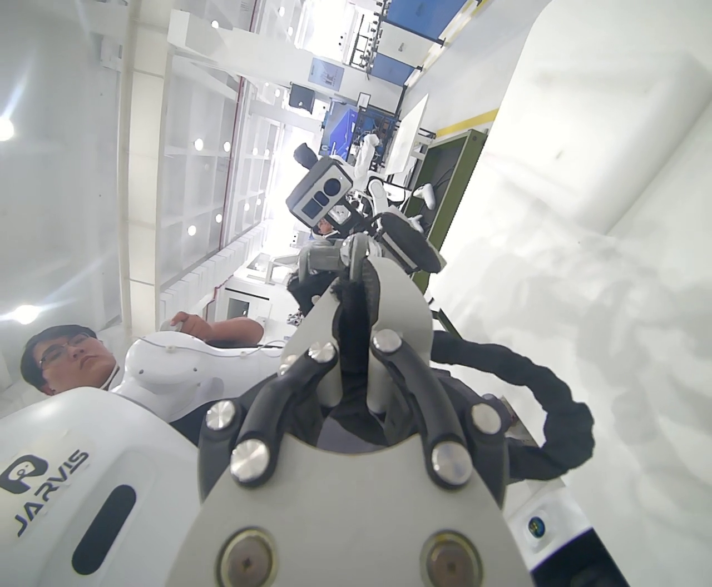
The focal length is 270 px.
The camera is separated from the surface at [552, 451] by 12.7 cm.
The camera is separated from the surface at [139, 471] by 23.9 cm.
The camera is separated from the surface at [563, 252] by 31.4 cm.
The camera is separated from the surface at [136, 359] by 36.5 cm.
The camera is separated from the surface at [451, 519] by 5.2 cm.
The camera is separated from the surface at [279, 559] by 4.7 cm.
